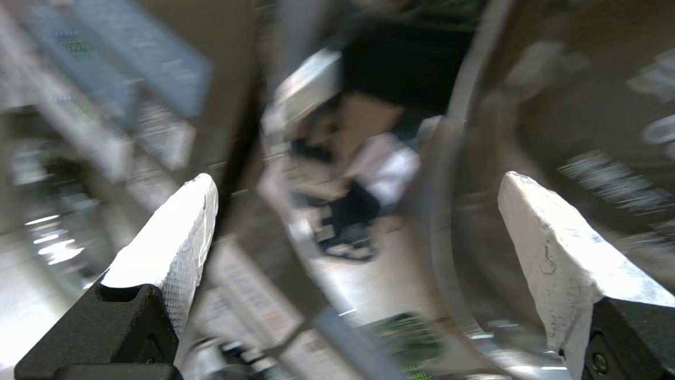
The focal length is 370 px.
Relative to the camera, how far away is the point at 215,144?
0.583m

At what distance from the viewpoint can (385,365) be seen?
521 mm

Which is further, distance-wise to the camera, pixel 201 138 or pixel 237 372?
pixel 237 372

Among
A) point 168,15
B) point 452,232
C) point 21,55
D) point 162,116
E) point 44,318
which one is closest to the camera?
point 452,232

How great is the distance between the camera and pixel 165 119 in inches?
23.42

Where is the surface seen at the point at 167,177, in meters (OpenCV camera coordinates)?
(-0.300, -0.022, 0.662)

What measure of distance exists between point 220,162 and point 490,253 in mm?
417

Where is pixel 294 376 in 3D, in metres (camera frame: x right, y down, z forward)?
(-0.077, 0.333, 0.667)

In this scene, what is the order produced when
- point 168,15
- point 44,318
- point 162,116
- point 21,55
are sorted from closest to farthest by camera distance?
1. point 168,15
2. point 162,116
3. point 21,55
4. point 44,318

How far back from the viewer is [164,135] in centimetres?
61.5

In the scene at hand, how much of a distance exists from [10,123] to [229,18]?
899 millimetres

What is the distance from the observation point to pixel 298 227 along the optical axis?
1.687 feet

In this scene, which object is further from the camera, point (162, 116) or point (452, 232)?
point (162, 116)

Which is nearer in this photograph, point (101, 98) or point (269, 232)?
point (269, 232)

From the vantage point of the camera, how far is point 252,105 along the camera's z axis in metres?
0.536

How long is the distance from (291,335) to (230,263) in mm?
162

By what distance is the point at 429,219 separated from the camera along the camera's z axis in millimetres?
414

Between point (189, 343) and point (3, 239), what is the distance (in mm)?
1013

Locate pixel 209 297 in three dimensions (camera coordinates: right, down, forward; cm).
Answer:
(-25.6, 21.4, 74.6)

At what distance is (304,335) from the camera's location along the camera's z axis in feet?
1.967

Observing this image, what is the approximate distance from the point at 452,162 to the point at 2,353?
4.891 feet

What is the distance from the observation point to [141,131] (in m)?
0.640

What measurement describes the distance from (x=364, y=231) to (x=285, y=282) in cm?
19.5
